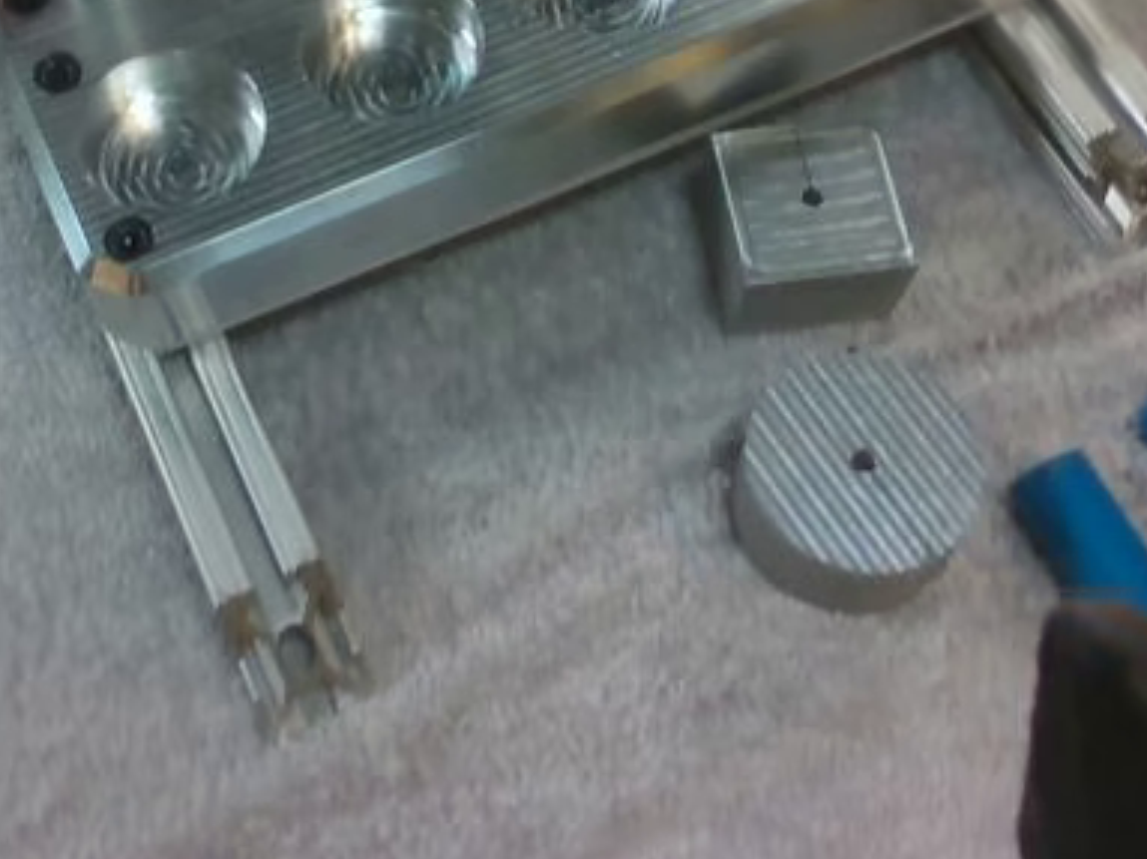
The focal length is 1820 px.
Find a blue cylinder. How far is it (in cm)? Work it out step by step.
Pixel: (1091, 549)
Opposite edges: (1063, 591), (1140, 538)
Size in pixels = √((1140 − 1063)² + (591 − 538)²) = 93 px
True size ≈ 1.9 cm
Depth = focal length × true size / size in pixels = 1820 × 1.9 / 93 = 37.2 cm
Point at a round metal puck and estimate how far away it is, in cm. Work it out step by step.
Pixel: (858, 468)
Opposite edges: (797, 596), (910, 371)
Size in pixels = √((910 − 797)² + (596 − 371)²) = 252 px
True size ≈ 5.3 cm
Depth = focal length × true size / size in pixels = 1820 × 5.3 / 252 = 38.3 cm
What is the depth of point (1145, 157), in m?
0.43
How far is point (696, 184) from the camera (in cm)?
44.5
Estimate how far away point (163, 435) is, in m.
0.39
